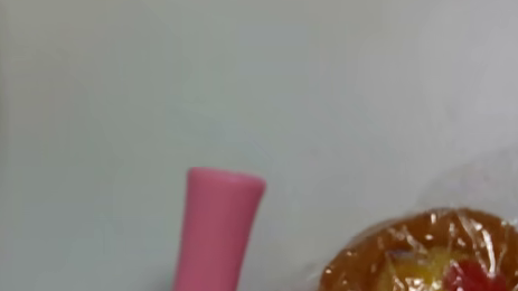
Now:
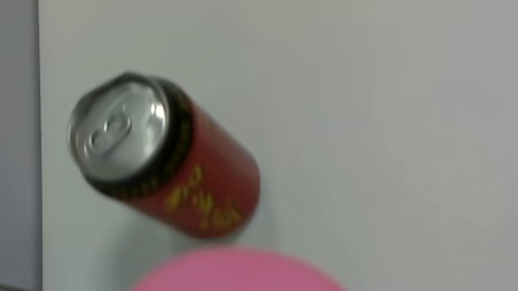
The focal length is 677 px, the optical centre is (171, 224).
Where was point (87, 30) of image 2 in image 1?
out of view
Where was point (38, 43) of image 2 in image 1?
out of view
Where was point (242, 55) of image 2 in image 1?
out of view
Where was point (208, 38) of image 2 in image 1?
out of view
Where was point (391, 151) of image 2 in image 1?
out of view
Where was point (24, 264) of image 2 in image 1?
out of view
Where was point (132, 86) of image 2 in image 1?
out of view
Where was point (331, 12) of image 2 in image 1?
out of view
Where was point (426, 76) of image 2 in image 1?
out of view
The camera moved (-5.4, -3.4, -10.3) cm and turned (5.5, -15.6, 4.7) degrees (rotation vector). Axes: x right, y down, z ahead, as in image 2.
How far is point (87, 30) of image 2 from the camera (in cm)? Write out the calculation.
Match in image 1: out of view, so can't triangulate
Depth ≈ 49.0 cm
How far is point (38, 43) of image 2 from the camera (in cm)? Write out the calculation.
Match in image 1: out of view, so can't triangulate
Depth ≈ 51.9 cm
